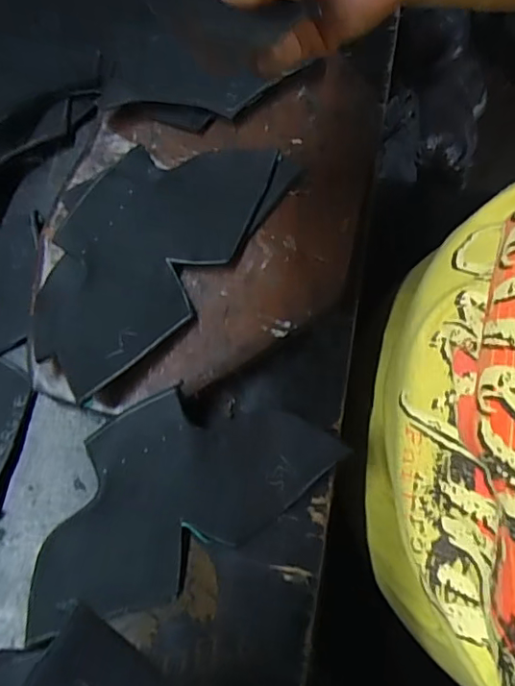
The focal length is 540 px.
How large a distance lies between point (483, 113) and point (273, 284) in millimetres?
1068

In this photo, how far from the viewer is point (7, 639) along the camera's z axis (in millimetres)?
266

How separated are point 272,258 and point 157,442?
11.9cm

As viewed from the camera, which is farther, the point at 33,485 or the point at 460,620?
the point at 33,485

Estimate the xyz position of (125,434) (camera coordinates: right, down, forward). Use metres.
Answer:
(-0.068, 0.047, 0.277)

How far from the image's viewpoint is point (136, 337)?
0.926 ft

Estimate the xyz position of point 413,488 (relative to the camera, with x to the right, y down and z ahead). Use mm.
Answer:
(70, 66, 242)

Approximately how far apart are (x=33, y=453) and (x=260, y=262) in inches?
6.48

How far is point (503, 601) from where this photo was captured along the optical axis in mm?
175

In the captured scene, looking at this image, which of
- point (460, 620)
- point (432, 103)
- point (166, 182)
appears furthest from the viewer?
point (432, 103)

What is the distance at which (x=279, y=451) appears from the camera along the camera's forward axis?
0.920 feet

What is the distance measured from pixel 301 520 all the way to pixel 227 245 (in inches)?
6.00

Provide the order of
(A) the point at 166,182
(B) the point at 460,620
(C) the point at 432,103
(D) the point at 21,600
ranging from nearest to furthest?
(B) the point at 460,620 < (D) the point at 21,600 < (A) the point at 166,182 < (C) the point at 432,103

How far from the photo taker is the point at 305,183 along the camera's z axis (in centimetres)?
31.8

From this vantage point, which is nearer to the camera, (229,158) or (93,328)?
(93,328)

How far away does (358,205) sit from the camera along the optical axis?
31.5 cm

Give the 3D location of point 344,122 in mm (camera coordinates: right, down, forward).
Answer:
(54, -138, 335)

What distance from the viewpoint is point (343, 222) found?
0.312 m

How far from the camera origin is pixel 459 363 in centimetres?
22.8

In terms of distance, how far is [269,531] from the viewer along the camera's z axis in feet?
0.904

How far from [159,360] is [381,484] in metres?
0.147

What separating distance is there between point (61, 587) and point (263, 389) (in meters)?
0.142

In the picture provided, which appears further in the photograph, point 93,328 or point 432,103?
point 432,103
